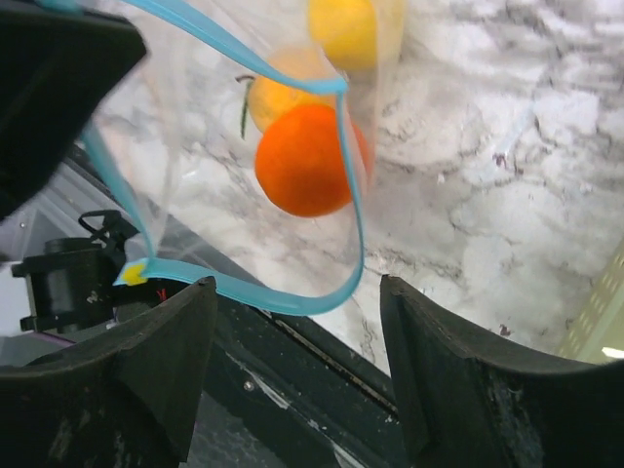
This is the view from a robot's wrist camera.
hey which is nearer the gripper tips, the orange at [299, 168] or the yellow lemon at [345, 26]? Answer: the orange
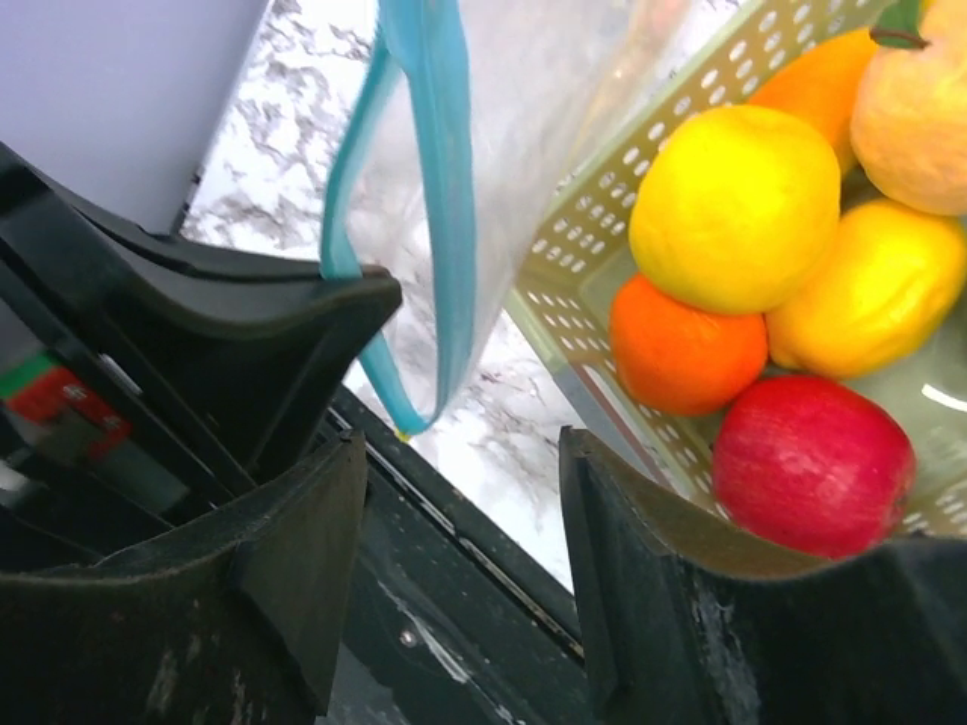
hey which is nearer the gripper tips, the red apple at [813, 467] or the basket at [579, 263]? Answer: the red apple
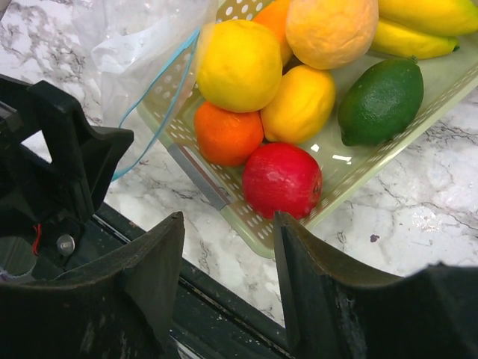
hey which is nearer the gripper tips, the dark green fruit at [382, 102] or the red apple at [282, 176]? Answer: the red apple
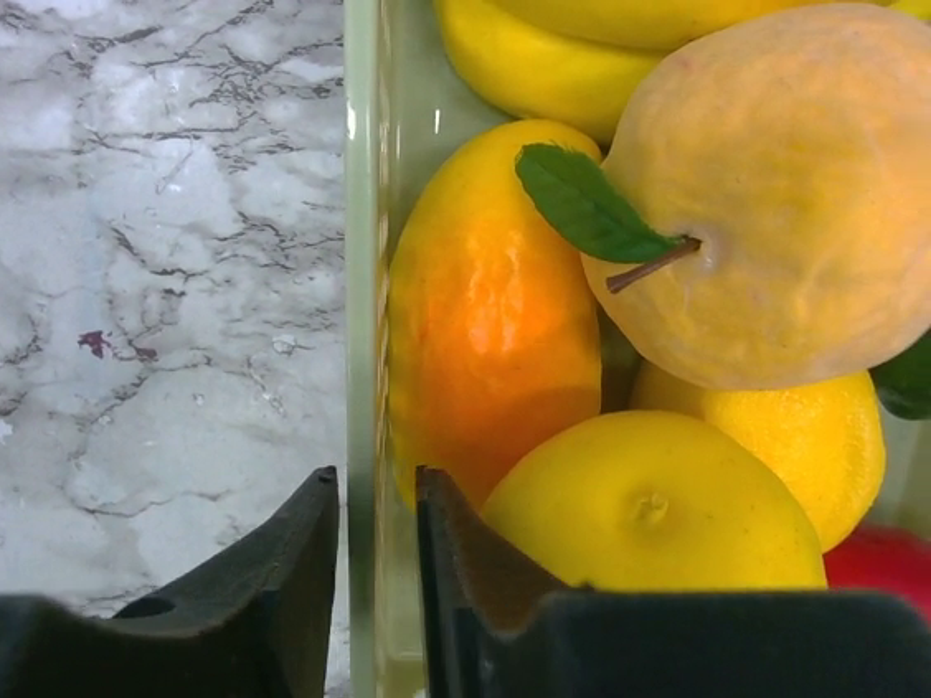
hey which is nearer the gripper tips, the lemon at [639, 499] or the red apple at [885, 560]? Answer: the lemon
